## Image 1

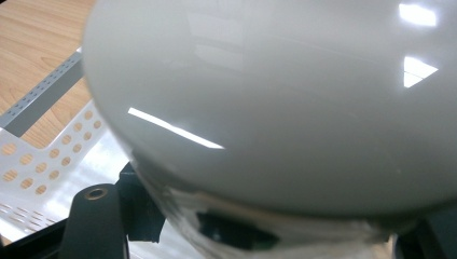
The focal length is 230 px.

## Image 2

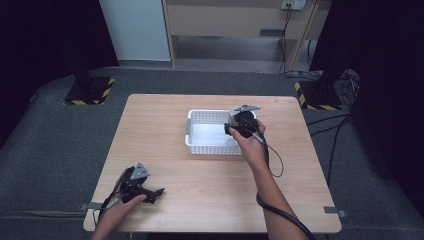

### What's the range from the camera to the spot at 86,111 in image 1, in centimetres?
20.9 cm

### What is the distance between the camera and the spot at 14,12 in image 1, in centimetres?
35.5 cm

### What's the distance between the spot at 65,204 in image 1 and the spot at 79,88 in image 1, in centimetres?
13.9 cm

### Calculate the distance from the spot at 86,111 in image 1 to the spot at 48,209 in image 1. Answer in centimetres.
8.8 cm

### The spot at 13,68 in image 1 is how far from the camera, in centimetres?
29.2 cm

